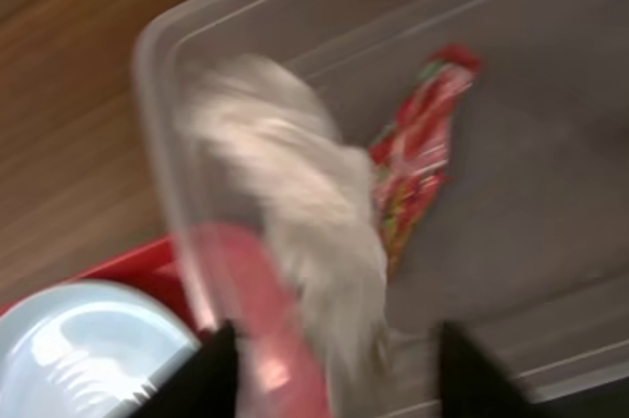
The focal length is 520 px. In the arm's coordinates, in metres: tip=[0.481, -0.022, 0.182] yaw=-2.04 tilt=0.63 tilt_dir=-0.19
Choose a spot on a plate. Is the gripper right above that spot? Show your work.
Plate: at (76, 353)
Going straight down, the gripper lands at: (406, 279)
Gap right in the image ~ -0.194 m
Gap up in the image ~ -0.048 m
Image right, in the arm's axes = (cos(yaw), sin(yaw)) = (cos(-2.04), sin(-2.04)) = (-0.452, -0.892)
Image up, in the arm's axes = (-sin(yaw), cos(yaw)) = (0.892, -0.452)
Move = gap right * image right + gap up * image up = -0.194 * (-0.452, -0.892) + (-0.048) * (0.892, -0.452) = (0.045, 0.195) m
Target = tip + move = (0.481, -0.022) + (0.045, 0.195) = (0.526, 0.173) m
Length of the move = sqrt(0.045**2 + 0.195**2) = 0.200 m
Lined up (within 0.02 m)? 0.200 >= 0.02, so no
